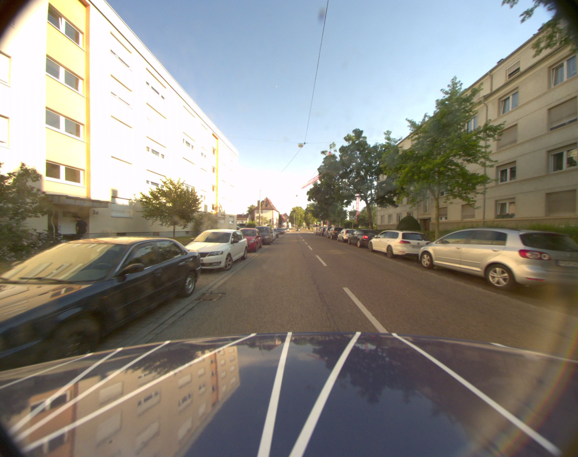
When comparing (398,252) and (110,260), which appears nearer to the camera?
(110,260)

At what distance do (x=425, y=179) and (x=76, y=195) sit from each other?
21.8 m

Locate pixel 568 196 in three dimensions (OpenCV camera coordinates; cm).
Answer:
(1852, -230, 1352)

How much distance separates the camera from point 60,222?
1159 cm

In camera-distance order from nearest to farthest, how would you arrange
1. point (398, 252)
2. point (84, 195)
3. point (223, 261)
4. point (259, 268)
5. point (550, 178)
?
point (223, 261)
point (259, 268)
point (398, 252)
point (84, 195)
point (550, 178)

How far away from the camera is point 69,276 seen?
3.37m

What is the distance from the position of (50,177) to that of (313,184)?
74.3 ft

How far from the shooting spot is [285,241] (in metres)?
23.5

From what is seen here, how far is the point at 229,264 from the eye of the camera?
24.4 ft

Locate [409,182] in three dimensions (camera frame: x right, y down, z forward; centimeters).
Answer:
(979, -392, 1665)

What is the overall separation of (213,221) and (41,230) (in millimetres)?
13853

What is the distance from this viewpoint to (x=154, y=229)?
58.6 feet

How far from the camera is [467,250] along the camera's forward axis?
589cm

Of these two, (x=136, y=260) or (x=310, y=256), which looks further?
(x=310, y=256)

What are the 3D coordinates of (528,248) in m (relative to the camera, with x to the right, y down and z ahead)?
(5.48, 0.41, 4.66)

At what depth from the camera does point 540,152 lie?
14.9 metres

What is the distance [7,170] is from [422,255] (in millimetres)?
18179

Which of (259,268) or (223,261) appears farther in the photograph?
(259,268)

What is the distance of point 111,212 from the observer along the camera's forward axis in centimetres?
1404

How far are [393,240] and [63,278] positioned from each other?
11.2 metres

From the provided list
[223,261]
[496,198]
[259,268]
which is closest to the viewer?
[223,261]

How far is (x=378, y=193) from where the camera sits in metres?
23.5

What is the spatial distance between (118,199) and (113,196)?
0.47 metres
